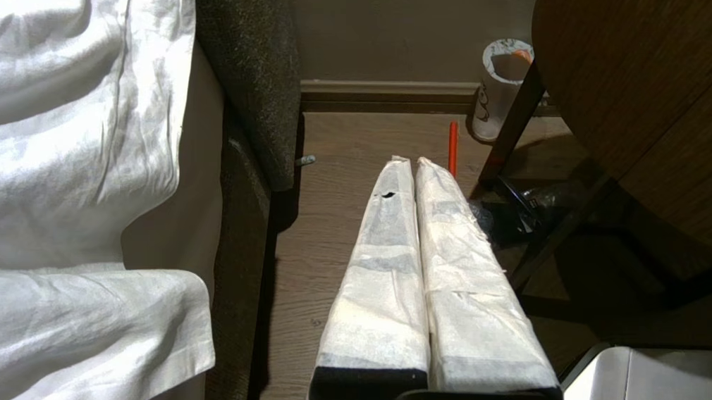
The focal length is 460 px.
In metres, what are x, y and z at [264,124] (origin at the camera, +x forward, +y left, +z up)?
(0.536, 0.107, 0.088)

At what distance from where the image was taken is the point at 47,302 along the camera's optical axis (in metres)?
0.18

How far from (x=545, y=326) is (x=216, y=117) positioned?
1.961 feet

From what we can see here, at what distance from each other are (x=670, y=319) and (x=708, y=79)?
0.65 meters

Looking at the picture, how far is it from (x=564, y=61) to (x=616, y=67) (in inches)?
2.39

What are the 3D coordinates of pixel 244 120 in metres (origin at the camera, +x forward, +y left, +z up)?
(0.515, 0.126, 0.089)

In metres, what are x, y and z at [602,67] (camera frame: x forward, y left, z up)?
(0.303, -0.167, 0.090)

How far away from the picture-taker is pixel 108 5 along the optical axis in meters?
0.26

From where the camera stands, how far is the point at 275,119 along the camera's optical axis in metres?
0.57

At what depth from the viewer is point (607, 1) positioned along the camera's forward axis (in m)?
0.28

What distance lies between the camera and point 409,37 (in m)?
0.76

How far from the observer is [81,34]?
0.767ft

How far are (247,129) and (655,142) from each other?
406mm

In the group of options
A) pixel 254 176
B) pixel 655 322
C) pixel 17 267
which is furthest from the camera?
pixel 655 322

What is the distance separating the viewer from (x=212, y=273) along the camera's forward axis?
0.40m

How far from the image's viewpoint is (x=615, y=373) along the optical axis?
0.44 m

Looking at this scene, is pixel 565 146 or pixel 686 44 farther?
pixel 565 146

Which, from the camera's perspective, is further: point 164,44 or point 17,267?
point 164,44

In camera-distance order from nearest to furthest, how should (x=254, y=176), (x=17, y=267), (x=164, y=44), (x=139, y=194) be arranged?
(x=17, y=267) → (x=139, y=194) → (x=164, y=44) → (x=254, y=176)

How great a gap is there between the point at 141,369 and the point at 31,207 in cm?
8.3

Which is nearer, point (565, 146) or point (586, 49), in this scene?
point (586, 49)

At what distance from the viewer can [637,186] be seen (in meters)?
0.32

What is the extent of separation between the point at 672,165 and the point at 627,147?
0.106ft
